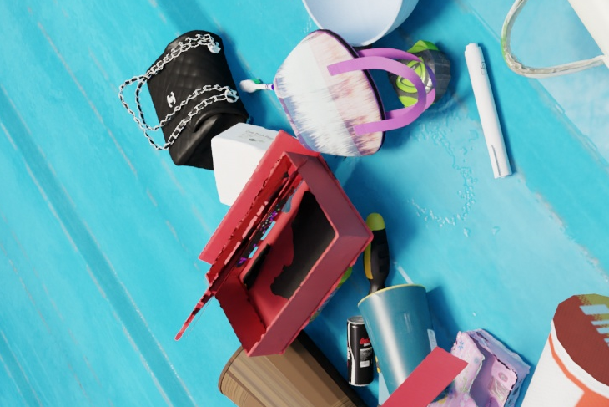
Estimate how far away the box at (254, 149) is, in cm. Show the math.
Opposite edges: (221, 201), (303, 146)
True span ≈ 12.2 cm
Apparent span = sqrt((303 - 221)^2 + (201 - 146)^2) = 99 px
Focal length ≈ 770 px
Depth = focal length * true span / apparent span = 770 * 12.2 / 99 = 94.9 cm
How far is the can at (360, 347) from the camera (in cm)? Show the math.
Opposite edges: (359, 315), (361, 386)
True span ≈ 8.6 cm
Apparent span = sqrt((361 - 359)^2 + (386 - 315)^2) = 71 px
Depth = focal length * true span / apparent span = 770 * 8.6 / 71 = 93.3 cm
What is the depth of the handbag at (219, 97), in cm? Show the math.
Opposite edges: (126, 111), (220, 44)
True span ≈ 14.6 cm
Apparent span = sqrt((220 - 126)^2 + (111 - 44)^2) = 115 px
Depth = focal length * true span / apparent span = 770 * 14.6 / 115 = 97.8 cm
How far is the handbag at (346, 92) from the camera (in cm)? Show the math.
Opposite edges: (272, 90), (434, 90)
True span ≈ 16.4 cm
Apparent span = 434 - 272 = 162 px
Depth = focal length * true span / apparent span = 770 * 16.4 / 162 = 78.0 cm
